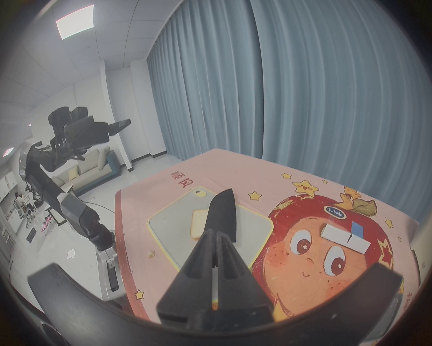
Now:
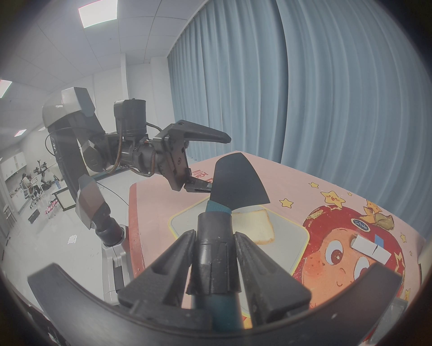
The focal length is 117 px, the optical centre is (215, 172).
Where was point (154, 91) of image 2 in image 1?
[135, 94]
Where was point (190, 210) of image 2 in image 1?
[166, 210]
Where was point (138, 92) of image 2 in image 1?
[120, 96]
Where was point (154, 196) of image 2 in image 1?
[136, 200]
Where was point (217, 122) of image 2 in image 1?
[200, 120]
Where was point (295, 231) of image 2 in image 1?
[259, 222]
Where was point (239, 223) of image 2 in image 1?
[206, 218]
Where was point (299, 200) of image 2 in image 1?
[268, 192]
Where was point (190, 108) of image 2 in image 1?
[172, 109]
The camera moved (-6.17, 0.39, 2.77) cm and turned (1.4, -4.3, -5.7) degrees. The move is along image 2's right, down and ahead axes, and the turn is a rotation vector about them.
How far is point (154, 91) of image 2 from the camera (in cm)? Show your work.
In image 1: (135, 94)
Lens distortion: too large to triangulate
Depth: about 244.0 cm
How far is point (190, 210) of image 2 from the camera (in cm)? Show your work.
In image 1: (166, 210)
Lens distortion: too large to triangulate
Depth: about 28.1 cm
